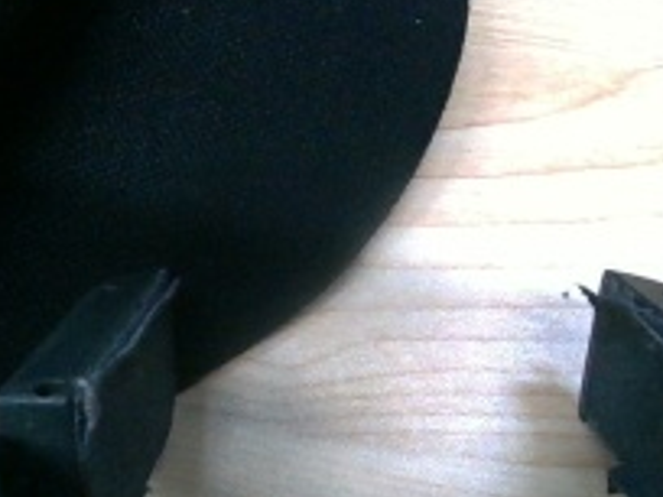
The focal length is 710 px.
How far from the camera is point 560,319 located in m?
0.113

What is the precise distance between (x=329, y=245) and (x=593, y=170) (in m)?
0.052

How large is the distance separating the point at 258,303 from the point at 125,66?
0.128 ft

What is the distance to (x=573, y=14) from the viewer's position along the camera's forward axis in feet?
0.495

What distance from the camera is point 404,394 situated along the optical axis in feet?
0.346

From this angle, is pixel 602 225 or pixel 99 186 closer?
pixel 99 186

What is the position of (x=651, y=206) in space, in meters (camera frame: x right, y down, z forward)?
(0.056, -0.007, 0.125)

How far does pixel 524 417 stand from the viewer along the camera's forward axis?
0.104 meters

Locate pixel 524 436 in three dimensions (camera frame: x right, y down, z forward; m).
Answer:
(0.028, 0.028, 0.102)

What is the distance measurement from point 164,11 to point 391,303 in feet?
0.182

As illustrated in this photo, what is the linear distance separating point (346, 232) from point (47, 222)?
45mm

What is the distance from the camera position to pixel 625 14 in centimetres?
15.1

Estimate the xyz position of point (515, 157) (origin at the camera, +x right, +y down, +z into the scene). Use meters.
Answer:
(0.033, -0.016, 0.130)

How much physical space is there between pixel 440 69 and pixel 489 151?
0.057ft

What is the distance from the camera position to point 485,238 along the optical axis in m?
0.121

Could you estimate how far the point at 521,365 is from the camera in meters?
0.109

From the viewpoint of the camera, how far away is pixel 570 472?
100 mm

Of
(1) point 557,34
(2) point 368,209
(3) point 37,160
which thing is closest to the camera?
(3) point 37,160

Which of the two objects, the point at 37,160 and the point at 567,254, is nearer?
the point at 37,160

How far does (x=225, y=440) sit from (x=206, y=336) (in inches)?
0.62

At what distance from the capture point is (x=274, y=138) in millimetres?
108

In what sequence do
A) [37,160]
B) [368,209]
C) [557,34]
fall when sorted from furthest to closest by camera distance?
1. [557,34]
2. [368,209]
3. [37,160]

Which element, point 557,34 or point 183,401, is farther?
point 557,34
